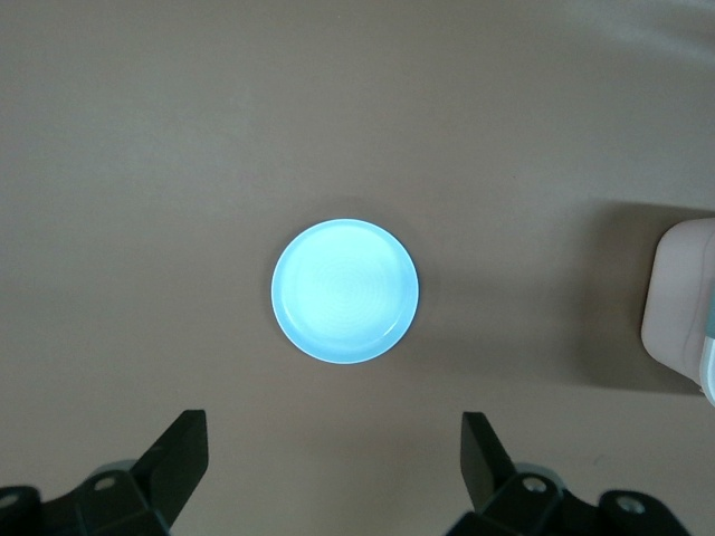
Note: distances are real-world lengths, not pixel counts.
How far is the spot at 689,285 to the spot at 184,343? Answer in a sentence. Between the spot at 689,285 and the spot at 184,343, the distance is 619 mm.
The spot at 9,237 closer than 970 mm to the lens? Return a boolean. true
Under 1000 mm from the camera, the spot at 184,343? Return a boolean. true
